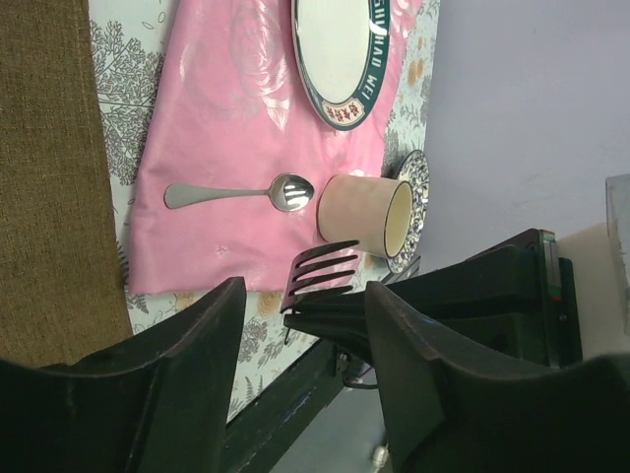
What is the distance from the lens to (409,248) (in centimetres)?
74.8

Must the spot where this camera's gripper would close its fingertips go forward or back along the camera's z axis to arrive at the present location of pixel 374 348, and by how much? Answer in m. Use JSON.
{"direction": "back", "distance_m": 0.024}

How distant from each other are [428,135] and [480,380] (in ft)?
2.582

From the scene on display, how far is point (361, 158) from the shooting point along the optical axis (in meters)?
0.492

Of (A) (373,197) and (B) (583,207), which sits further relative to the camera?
(B) (583,207)

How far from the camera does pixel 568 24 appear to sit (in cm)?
61.8

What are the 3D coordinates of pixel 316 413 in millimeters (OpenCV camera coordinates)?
(13, 253, 563)

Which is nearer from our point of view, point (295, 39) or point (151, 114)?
point (151, 114)

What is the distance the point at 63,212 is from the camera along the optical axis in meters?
0.207

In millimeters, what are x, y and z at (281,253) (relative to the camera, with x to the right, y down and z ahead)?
(-25, 13, 376)

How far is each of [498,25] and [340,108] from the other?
1.477ft

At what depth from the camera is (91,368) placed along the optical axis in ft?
0.209

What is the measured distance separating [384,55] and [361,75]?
45 millimetres

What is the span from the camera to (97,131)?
213 millimetres

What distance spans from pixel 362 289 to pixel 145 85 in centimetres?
45.8

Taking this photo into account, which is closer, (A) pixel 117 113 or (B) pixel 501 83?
(A) pixel 117 113

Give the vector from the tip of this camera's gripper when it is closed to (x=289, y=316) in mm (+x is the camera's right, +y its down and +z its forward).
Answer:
(-8, 24, 62)

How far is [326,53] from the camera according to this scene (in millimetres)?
381

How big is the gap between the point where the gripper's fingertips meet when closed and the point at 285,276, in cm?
23.1

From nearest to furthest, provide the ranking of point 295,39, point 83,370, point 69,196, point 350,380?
point 83,370 → point 69,196 → point 295,39 → point 350,380

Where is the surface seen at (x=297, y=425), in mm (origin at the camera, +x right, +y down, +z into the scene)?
(-13, 249, 517)

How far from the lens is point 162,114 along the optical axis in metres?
0.242

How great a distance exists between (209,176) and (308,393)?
35.9 cm

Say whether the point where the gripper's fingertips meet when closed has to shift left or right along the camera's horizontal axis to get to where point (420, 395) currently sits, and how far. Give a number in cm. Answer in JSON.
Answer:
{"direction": "right", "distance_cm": 2.4}

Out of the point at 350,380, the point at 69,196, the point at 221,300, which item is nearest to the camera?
the point at 221,300

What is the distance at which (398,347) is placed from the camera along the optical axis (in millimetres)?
92

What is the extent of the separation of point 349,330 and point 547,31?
70.1cm
